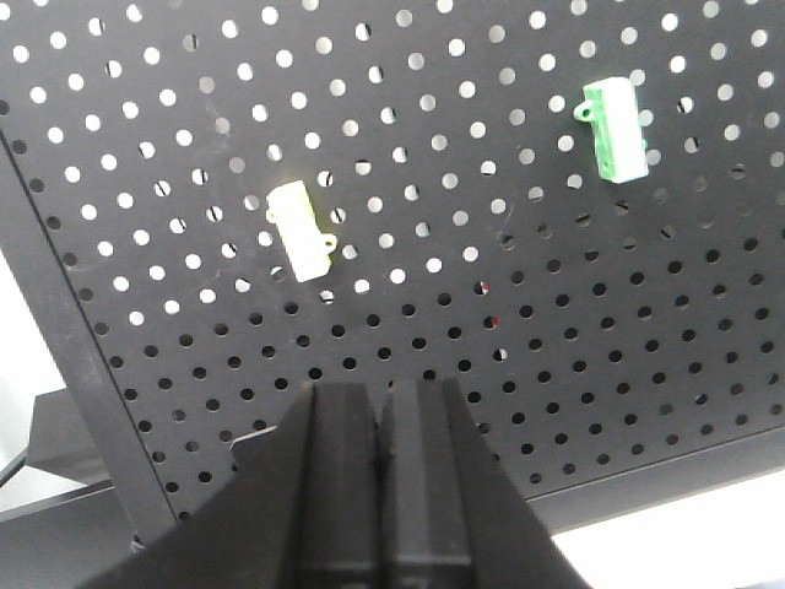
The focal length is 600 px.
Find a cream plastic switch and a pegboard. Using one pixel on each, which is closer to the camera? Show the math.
Cream plastic switch: pixel (309, 246), depth ≈ 23.0 cm
Pegboard: pixel (604, 318), depth ≈ 26.5 cm
Depths: 23.0 < 26.5
Closer to the camera: cream plastic switch
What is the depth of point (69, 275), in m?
0.250
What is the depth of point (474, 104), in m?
0.235
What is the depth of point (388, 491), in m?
0.083
